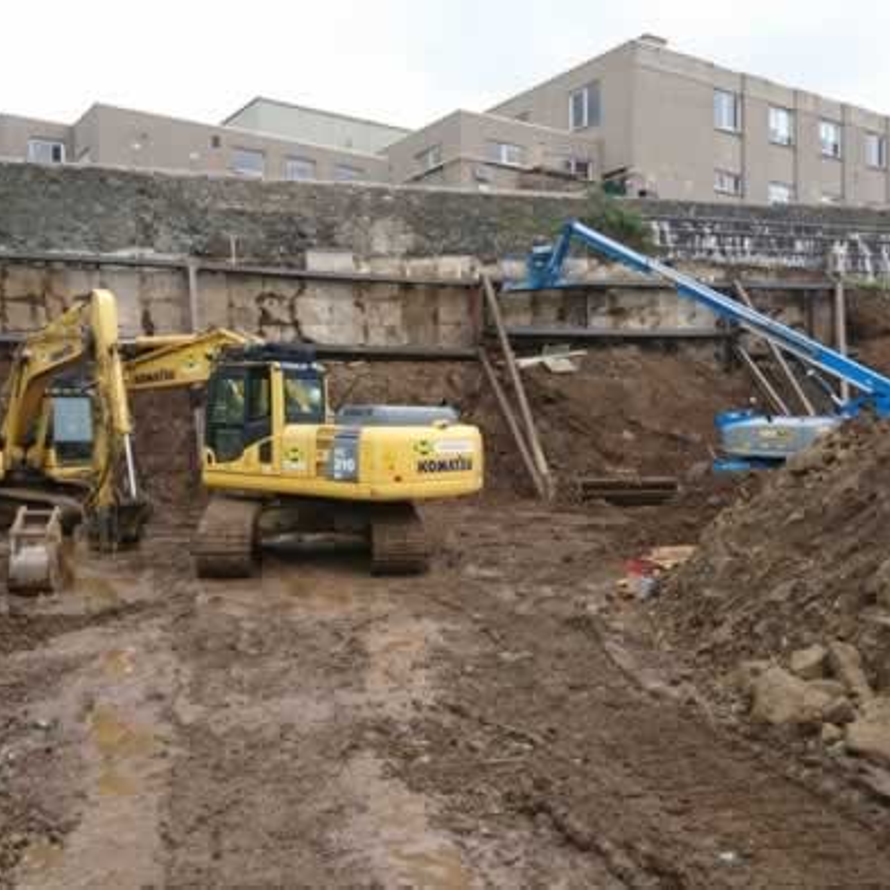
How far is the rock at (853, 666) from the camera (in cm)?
498.0
